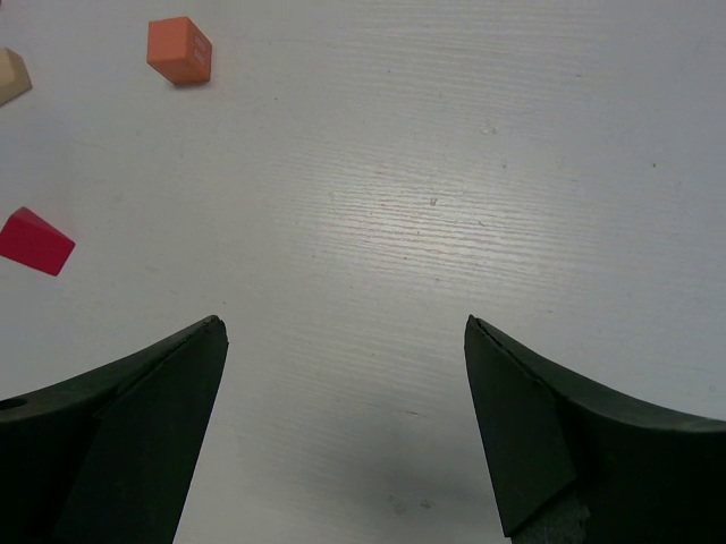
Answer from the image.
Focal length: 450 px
### If the orange cube at [177, 50] and the red block at [31, 240] traded places in a tray, with the red block at [31, 240] moving to where the orange cube at [177, 50] is, which way in the image would the red block at [31, 240] move, right or left?
right

### If a gradient fades the image to black at its bottom edge, which of the red block at [31, 240] or the orange cube at [177, 50] would be dimmed more?
the red block

### The orange cube at [177, 50] lands on which side, left or right, if the image is flipped side-to-side?
right

### Using clock directions with 12 straight ahead, is the red block at [31, 240] nearer 9 o'clock or 3 o'clock for someone behind the camera facing the same way?
9 o'clock

